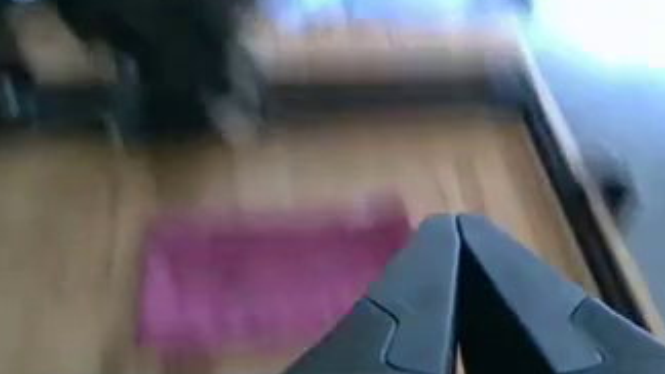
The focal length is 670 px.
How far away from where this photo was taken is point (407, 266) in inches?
3.34

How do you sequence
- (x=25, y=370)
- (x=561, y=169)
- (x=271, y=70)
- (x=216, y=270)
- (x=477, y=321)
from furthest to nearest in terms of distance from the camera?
(x=271, y=70)
(x=561, y=169)
(x=216, y=270)
(x=25, y=370)
(x=477, y=321)

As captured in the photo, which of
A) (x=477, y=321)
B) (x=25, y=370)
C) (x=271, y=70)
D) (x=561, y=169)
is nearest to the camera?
(x=477, y=321)

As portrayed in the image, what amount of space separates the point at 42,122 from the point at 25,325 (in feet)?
0.701

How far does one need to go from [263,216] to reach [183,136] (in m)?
0.137

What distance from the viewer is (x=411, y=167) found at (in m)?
0.665

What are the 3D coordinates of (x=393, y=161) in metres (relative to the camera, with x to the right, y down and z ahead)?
(0.062, -0.027, 0.668)

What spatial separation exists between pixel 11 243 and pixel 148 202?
0.371ft

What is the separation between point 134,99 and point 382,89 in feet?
0.838

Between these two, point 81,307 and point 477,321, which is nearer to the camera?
point 477,321

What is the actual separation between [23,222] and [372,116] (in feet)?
1.123

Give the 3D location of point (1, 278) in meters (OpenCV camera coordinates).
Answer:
(-0.263, 0.071, 0.566)

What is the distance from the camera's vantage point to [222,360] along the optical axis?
0.528m

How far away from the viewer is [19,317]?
54.6 cm

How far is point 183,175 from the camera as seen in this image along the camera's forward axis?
645 mm

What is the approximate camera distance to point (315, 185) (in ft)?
2.112

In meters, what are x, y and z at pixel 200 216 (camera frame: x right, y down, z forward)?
(-0.116, 0.025, 0.614)

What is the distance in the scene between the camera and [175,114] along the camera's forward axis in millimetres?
667

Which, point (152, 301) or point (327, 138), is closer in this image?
point (152, 301)

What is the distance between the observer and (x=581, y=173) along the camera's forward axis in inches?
24.92

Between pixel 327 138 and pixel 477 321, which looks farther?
pixel 327 138

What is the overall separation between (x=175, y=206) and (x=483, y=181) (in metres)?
0.294

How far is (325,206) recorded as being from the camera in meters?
0.627
